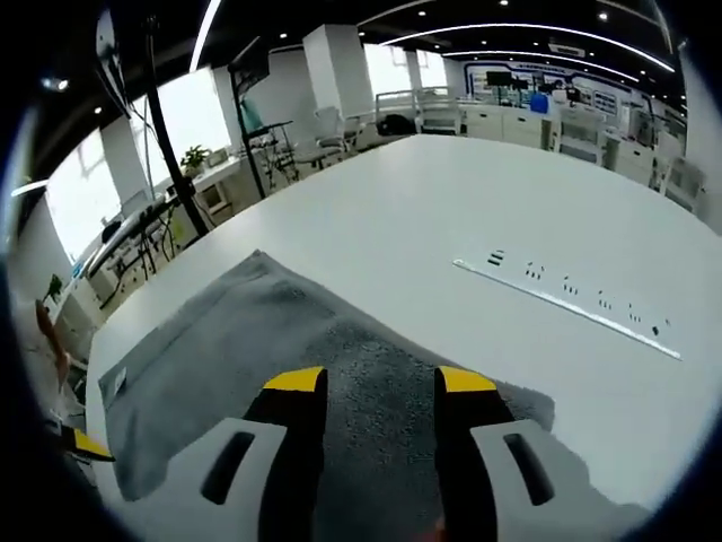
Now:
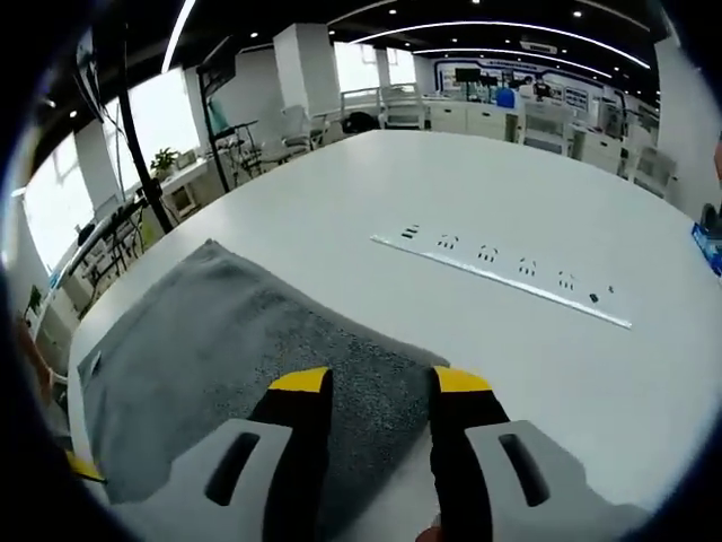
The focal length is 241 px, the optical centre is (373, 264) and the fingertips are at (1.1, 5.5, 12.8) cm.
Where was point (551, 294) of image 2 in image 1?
[601, 317]
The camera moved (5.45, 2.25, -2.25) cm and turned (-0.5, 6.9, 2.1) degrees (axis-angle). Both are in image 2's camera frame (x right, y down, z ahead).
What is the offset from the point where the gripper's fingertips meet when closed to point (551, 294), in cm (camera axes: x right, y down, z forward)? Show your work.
In image 1: (601, 317)
Lens distortion: too large to triangulate
Depth by eye: about 16.6 cm
Right of the camera: about 15.4 cm
Down from the camera: about 2.6 cm
From the fingertips = (right, down, depth) - fingertips = (15.4, 2.6, 16.6) - (1.1, 5.5, 12.8) = (14.3, -2.9, 3.8) cm
Would closing now pinch that exact spot? no
